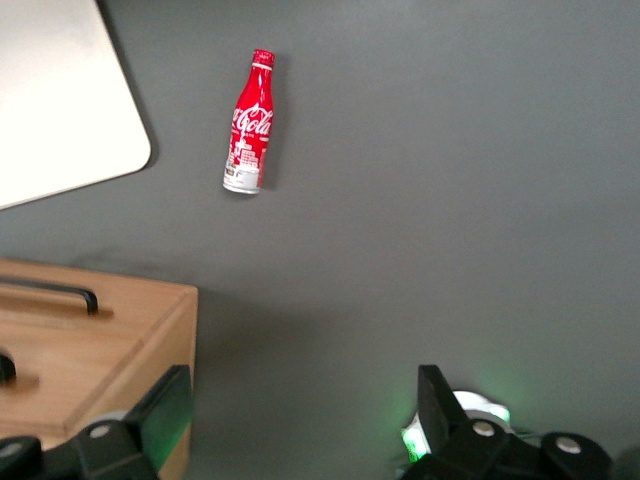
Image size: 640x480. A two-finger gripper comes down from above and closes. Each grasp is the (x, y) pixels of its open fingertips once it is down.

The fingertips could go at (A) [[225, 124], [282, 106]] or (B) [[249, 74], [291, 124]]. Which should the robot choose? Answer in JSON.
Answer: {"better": "A", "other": "slips"}

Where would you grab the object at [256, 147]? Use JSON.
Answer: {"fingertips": [[228, 117], [279, 129]]}

